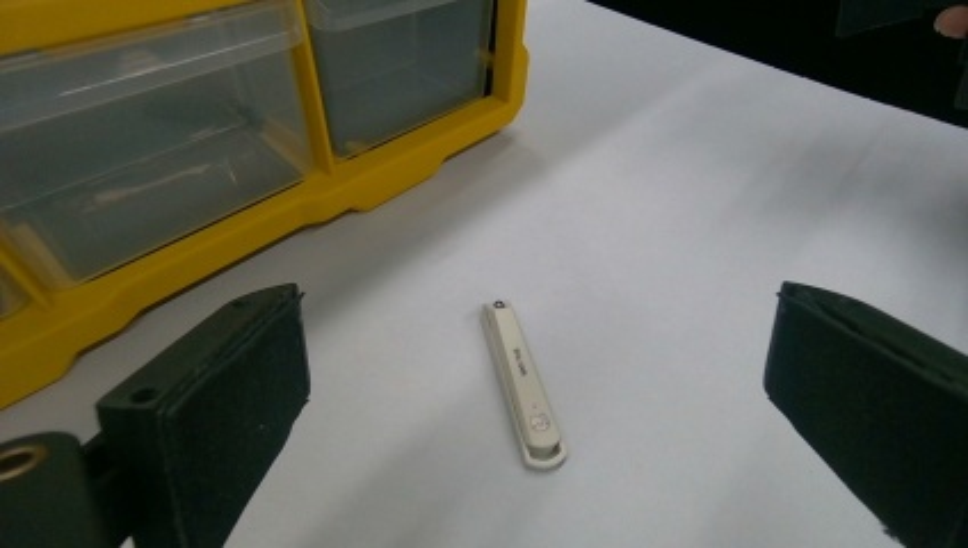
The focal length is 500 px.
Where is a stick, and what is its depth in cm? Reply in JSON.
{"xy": [521, 384], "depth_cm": 18.5}
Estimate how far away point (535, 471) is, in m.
0.17
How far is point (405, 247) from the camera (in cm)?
24.6
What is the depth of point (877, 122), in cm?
36.3
